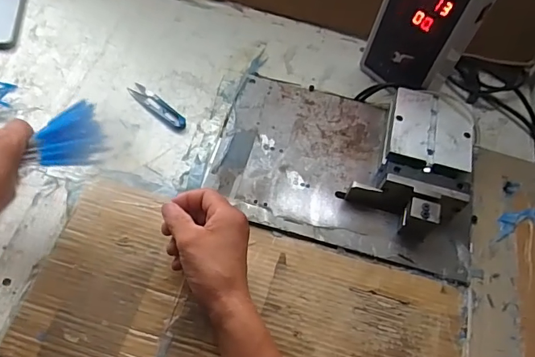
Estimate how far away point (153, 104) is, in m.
0.588
